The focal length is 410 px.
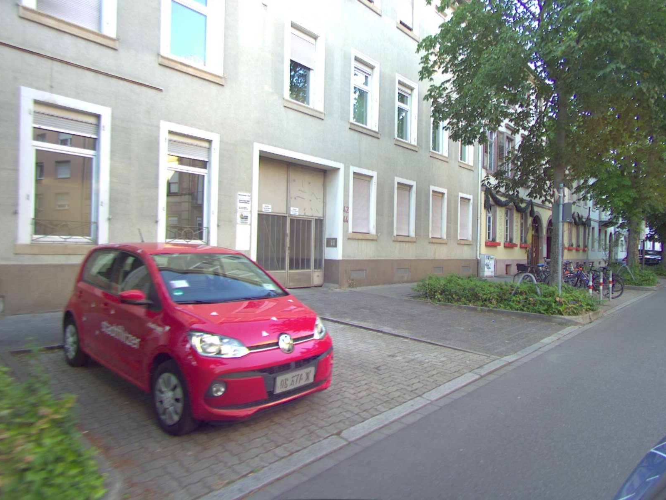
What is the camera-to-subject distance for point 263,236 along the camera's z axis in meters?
11.7

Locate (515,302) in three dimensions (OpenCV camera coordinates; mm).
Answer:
(4252, 1171, 9656)

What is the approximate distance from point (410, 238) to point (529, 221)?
1328 centimetres

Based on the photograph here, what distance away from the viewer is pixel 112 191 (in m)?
8.20

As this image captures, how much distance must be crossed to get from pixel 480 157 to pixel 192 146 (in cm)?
1505

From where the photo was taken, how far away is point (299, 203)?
496 inches

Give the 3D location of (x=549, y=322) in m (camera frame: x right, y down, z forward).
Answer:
(4.55, 1.46, 8.71)

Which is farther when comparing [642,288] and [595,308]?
[642,288]

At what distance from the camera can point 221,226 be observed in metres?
10.0

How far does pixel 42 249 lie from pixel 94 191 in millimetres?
1449

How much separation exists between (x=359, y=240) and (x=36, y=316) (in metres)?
8.98

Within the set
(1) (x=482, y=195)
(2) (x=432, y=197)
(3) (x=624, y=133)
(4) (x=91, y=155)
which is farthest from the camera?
(1) (x=482, y=195)

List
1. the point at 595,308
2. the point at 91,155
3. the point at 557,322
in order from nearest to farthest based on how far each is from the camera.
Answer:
the point at 91,155 < the point at 557,322 < the point at 595,308

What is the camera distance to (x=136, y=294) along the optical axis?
3.68m

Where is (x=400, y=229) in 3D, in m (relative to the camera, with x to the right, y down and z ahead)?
(2.59, -0.76, 15.70)

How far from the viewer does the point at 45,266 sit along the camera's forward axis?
7.40 m

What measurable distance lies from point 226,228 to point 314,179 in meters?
3.90

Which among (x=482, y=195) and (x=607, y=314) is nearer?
(x=607, y=314)

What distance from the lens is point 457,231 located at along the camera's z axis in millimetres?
18554

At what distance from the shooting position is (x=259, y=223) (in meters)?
11.5

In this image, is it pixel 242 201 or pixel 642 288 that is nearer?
pixel 242 201

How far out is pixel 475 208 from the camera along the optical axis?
65.1ft

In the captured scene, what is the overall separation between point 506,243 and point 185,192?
17380mm
